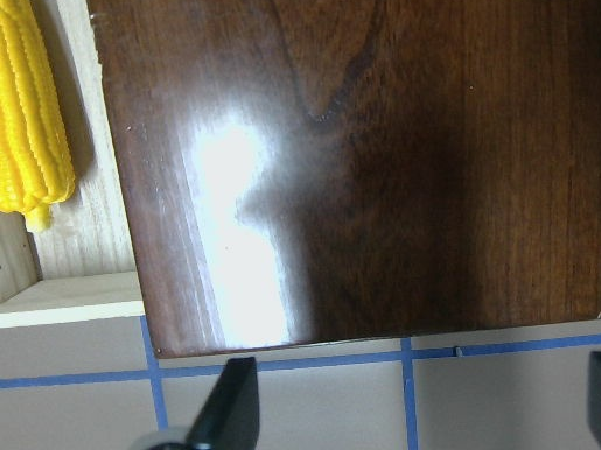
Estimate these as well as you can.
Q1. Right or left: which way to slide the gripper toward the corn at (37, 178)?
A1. Left

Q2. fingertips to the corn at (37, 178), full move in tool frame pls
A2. Left: 261 mm; up: 26 mm; forward: 235 mm

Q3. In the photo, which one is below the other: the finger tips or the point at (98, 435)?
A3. The point at (98, 435)

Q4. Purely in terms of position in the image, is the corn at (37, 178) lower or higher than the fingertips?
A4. Higher

